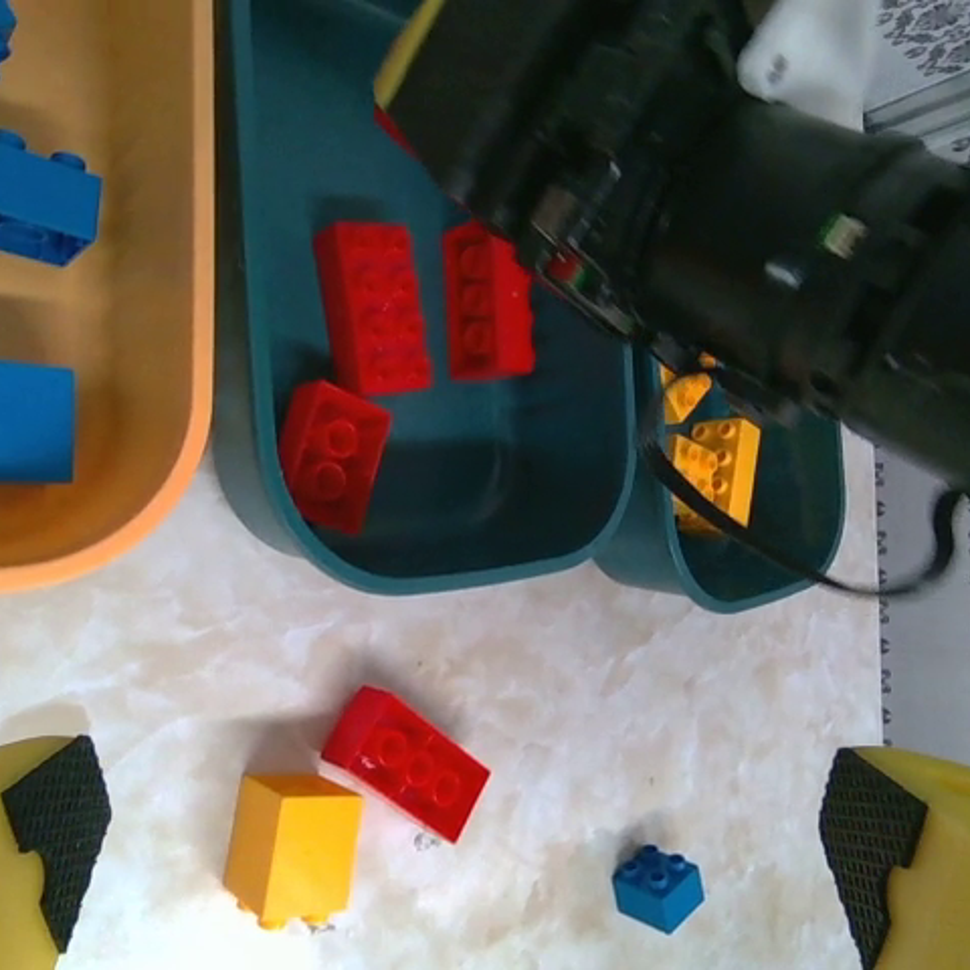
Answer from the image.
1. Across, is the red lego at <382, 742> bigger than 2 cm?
Yes.
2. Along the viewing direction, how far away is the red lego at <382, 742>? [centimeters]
29.4 cm.
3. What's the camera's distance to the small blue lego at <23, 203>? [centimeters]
21.2 cm.
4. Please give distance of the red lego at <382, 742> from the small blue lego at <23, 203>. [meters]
0.209 m.
